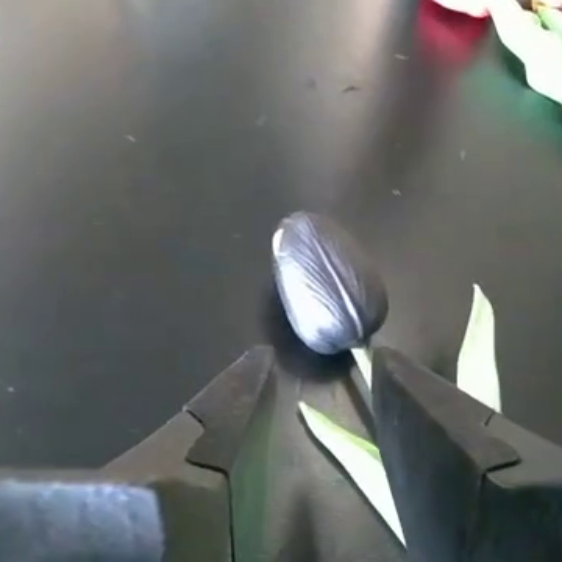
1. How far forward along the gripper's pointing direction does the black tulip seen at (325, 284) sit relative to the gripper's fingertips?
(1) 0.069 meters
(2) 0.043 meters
2
